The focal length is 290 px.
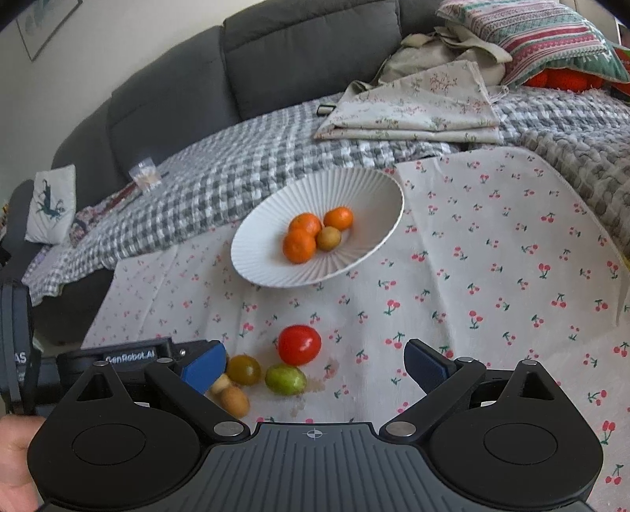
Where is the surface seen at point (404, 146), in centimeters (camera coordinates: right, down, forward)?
(13.3, -18.7, 39.6)

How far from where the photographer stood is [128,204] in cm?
71.0

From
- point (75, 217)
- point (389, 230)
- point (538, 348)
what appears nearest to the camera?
point (538, 348)

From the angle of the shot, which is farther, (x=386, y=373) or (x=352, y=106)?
(x=352, y=106)

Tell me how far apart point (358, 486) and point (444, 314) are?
0.719 feet

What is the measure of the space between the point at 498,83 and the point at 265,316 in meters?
0.59

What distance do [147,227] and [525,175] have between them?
25.34 inches

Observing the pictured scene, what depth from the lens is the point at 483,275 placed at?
242 mm

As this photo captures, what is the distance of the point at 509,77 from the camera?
379 mm

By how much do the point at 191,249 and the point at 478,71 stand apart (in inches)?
24.36

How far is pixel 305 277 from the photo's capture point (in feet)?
0.92

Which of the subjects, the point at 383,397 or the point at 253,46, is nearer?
the point at 383,397

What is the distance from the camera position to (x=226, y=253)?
0.42m

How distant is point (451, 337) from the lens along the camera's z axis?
0.22 metres

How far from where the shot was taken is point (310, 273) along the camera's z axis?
0.29m

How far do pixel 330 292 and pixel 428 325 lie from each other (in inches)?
4.27

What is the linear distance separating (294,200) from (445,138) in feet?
0.80

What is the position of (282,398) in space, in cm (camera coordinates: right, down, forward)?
(-2.8, 10.8, 23.6)

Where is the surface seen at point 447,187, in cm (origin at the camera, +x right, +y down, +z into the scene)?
(16.9, -10.9, 34.2)

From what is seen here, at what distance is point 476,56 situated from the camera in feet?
1.25

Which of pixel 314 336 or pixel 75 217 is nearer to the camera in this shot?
pixel 314 336

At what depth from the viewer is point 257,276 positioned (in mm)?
302

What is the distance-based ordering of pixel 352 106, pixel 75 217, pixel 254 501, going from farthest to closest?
pixel 75 217 → pixel 352 106 → pixel 254 501
